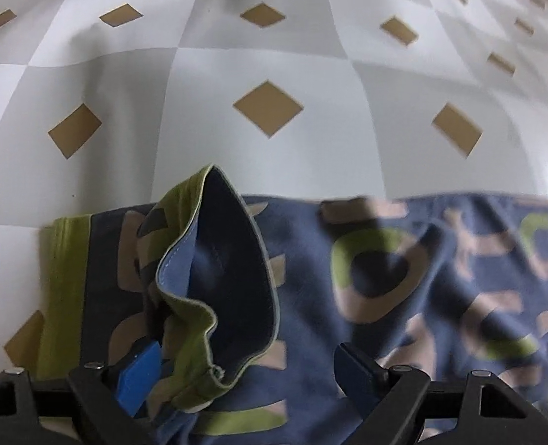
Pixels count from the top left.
(1) Camera-wise, the checked tablecloth near <245, 44> or the dark blue garment near <392, 265>, which is closer?
A. the dark blue garment
B. the checked tablecloth
Solution: A. the dark blue garment
(2) closer one? pixel <138, 232> / pixel <171, 322>
A. pixel <138, 232>
B. pixel <171, 322>
Solution: B. pixel <171, 322>
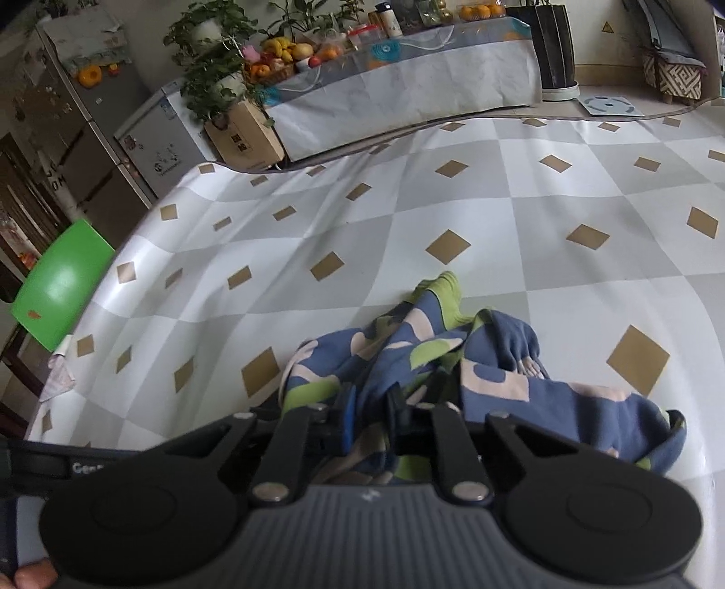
(3) Camera-wise, the garment near <453, 363> or the bench near <497, 218>, which is closer?
A. the garment
B. the bench
Solution: A. the garment
(4) closer one? the fruit-laden side table near <408, 86> / the checked tablecloth near <408, 205>
A. the fruit-laden side table
B. the checked tablecloth
Solution: B. the checked tablecloth
